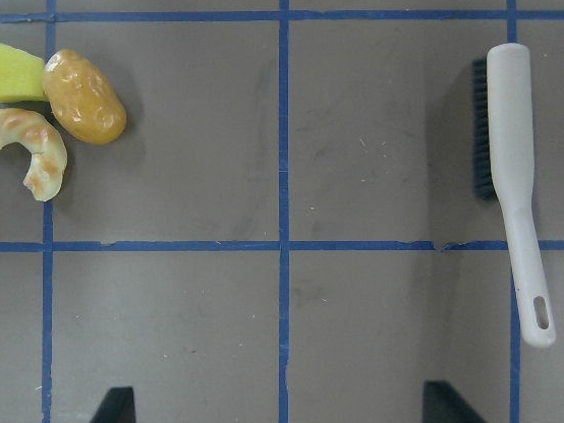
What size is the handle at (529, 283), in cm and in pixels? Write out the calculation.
True size: about 12.2 cm
Edge pixels: (518, 208), (540, 347)
Size in the image = sqrt((540 - 518)^2 + (347 - 208)^2) = 141 px
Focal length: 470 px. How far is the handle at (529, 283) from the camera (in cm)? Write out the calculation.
Distance = focal length * true size / size in the image = 470 * 12.2 / 141 = 40.7 cm
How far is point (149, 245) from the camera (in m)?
0.48
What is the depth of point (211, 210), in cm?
48.5
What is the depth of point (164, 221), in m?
0.48
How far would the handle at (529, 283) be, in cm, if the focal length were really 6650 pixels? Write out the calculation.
Distance = focal length * true size / size in the image = 6650 * 12.2 / 141 = 575.4 cm
